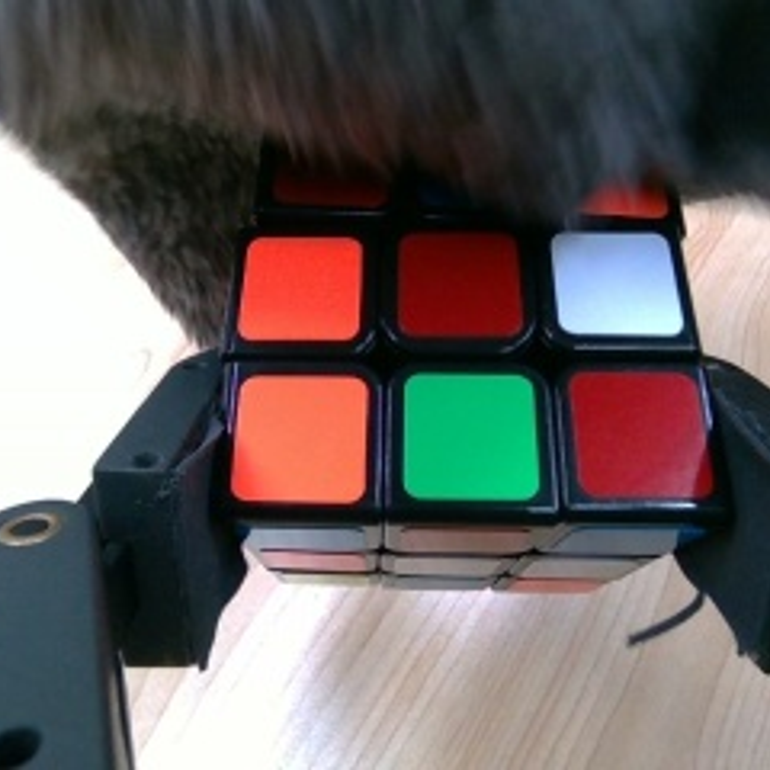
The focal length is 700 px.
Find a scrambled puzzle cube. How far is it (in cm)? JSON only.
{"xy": [466, 393], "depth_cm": 8.7}
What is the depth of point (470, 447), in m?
0.085
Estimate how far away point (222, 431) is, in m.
0.086
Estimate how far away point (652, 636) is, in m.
0.192
